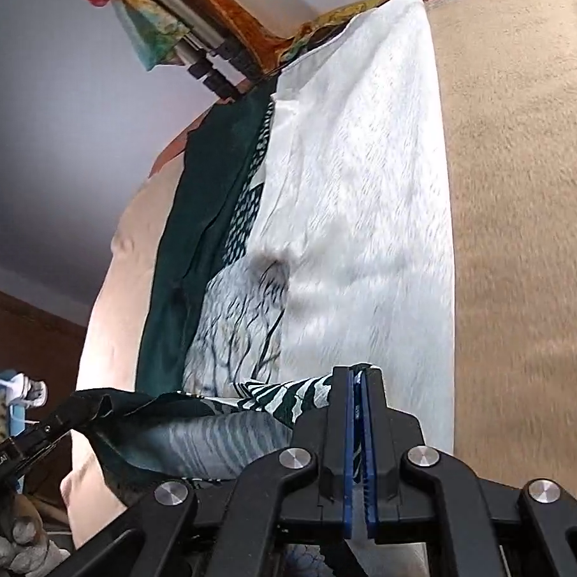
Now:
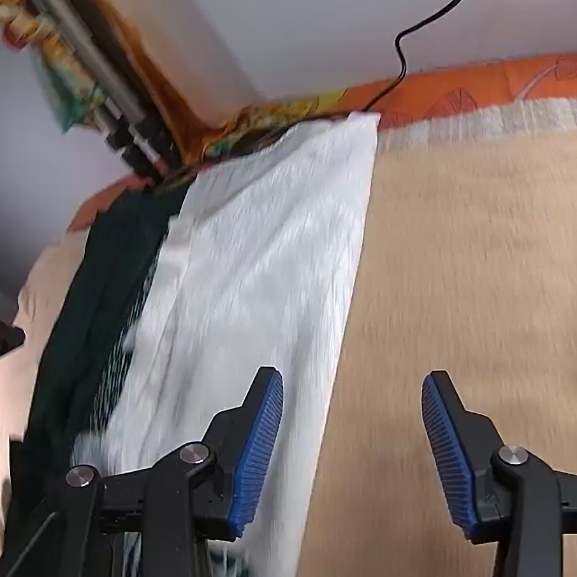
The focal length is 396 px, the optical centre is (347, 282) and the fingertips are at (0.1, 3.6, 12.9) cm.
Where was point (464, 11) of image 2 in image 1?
out of view
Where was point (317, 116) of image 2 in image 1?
[369, 8]
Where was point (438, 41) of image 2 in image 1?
out of view
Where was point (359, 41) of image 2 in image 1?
out of view
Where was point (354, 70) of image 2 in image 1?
out of view
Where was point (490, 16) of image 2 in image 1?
out of view
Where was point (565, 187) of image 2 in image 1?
out of view
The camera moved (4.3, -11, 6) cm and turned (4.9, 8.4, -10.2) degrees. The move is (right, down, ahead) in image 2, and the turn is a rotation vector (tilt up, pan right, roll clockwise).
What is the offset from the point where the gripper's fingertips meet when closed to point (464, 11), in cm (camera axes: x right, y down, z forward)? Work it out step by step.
Same point in image 1: out of view, so can't triangulate
Estimated depth ~ 22.7 cm
Right of the camera ~ 8.5 cm
Down from the camera ~ -19.6 cm
From the fingertips = (right, down, depth) - fingertips = (8.5, -19.6, 22.7) - (0.1, 3.6, 12.9) = (8.4, -23.2, 9.8) cm
Between the fingers? no
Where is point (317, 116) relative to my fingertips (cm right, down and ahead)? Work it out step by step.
Same point in image 1: (369, 8)
Lens distortion: too large to triangulate
Estimated depth ~ 29.5 cm
Right of the camera ~ -2.3 cm
Down from the camera ~ -13.2 cm
From the fingertips = (right, down, depth) - fingertips = (-2.3, -13.2, 29.5) - (0.1, 3.6, 12.9) = (-2.4, -16.8, 16.6) cm
Between the fingers? no
